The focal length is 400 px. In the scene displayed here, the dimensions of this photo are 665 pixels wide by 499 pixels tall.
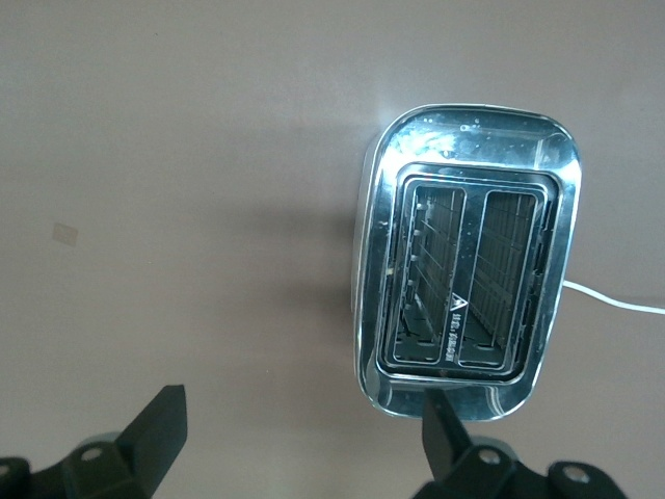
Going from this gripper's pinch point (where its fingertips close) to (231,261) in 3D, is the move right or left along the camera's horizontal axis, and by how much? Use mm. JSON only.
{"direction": "left", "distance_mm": 117}

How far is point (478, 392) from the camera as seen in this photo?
324 millimetres

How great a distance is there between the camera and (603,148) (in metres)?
0.456

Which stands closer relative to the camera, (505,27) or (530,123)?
(530,123)

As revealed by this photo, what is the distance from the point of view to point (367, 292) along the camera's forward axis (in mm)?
311

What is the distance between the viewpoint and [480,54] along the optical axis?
17.17 inches

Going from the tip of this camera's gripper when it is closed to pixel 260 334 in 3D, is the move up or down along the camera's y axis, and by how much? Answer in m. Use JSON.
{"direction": "down", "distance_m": 0.046}

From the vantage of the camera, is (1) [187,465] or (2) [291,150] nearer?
(2) [291,150]

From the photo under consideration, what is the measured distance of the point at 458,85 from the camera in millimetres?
444

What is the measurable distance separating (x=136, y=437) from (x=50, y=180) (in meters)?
0.478

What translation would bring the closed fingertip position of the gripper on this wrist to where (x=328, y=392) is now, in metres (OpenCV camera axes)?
(0.002, 0.127, 0.368)

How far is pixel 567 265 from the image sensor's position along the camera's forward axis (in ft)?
1.601

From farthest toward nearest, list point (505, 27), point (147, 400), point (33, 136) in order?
1. point (147, 400)
2. point (33, 136)
3. point (505, 27)

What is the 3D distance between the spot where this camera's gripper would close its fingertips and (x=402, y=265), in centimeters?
16.0

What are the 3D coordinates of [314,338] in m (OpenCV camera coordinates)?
(-0.027, 0.111, 0.514)

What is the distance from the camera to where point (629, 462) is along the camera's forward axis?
0.547 metres

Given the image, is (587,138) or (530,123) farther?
(587,138)

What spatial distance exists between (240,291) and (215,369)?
0.115 m

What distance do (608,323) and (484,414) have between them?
28.6 centimetres

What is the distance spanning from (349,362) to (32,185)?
0.443m

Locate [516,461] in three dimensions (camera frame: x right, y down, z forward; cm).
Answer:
(4.9, 5.6, 10.6)

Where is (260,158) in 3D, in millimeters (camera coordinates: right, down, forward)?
(-87, -107, 465)

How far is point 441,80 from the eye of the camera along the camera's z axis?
0.443 metres

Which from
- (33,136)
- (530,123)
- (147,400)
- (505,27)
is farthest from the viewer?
(147,400)

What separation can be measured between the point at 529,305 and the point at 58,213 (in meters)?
0.524

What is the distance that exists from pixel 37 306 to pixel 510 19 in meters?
0.658

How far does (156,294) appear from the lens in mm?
504
